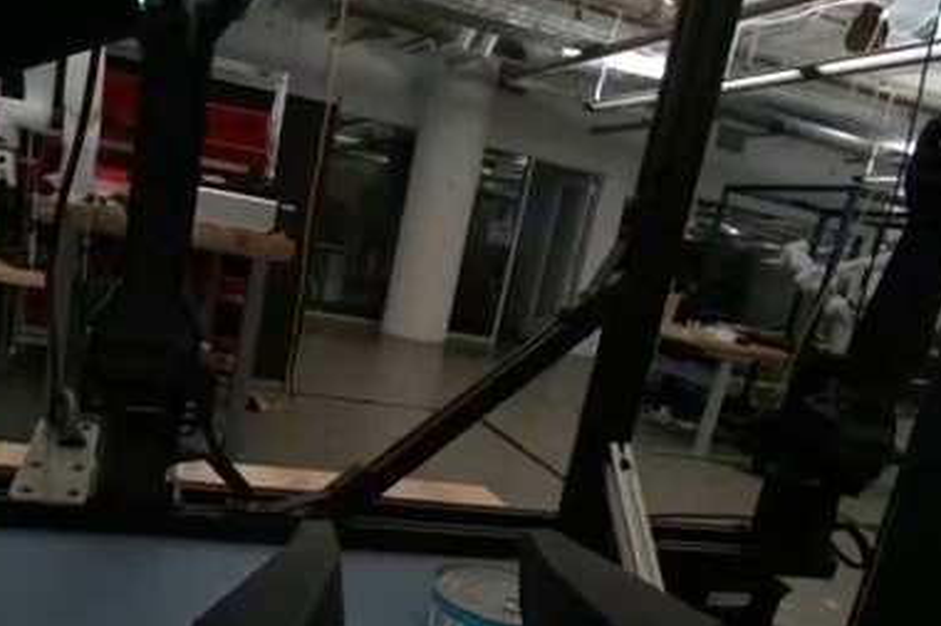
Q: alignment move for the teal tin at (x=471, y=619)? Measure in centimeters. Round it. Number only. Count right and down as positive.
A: +5, +21
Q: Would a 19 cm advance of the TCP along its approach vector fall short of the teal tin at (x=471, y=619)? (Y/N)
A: Y.
